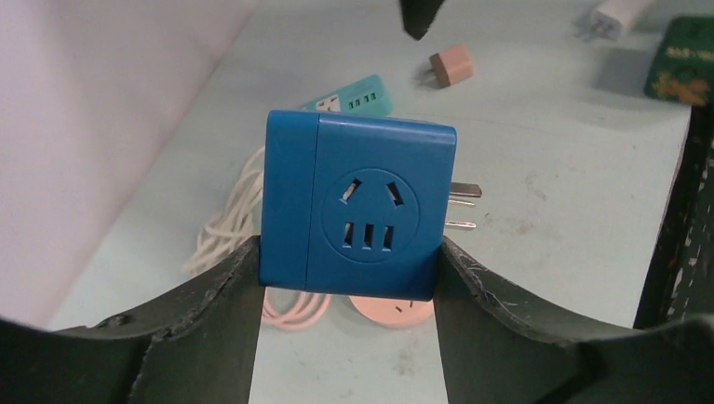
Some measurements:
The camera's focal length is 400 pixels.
[request] Please tell me whether point column 638, row 273 or point column 281, row 342 is farther from the camera.
[reply] Point column 281, row 342
[request] Distance of point column 381, row 12 relative to point column 513, row 196 in cm?
[reply] 37.7 centimeters
[request] Can you measure point column 638, row 273 to point column 538, row 47 in cm?
[reply] 28.4 centimeters
[request] More than 95 centimeters between the camera and point column 513, row 196? True or false?
[reply] False
[request] Depth of point column 381, row 12 from the viewer in cm?
[reply] 61.9 centimeters
[request] Which one is more distant from the lens: point column 538, row 47 or point column 218, row 156?
[reply] Point column 218, row 156
[request] How far off is point column 281, row 342 from point column 218, row 156 in cm?
[reply] 31.7 centimeters
